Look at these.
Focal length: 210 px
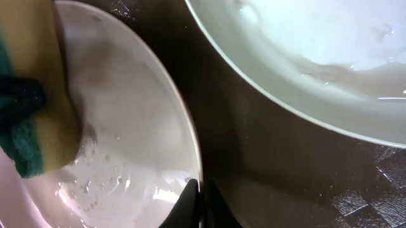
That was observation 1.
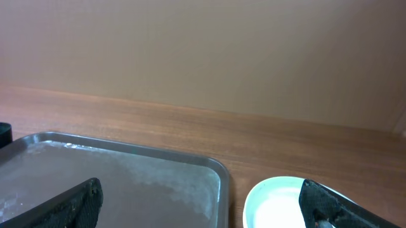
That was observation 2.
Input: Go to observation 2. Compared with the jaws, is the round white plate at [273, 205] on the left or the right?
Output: right
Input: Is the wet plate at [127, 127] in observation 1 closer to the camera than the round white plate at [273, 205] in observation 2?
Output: yes
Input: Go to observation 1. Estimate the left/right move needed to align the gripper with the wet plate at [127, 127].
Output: 4 cm left
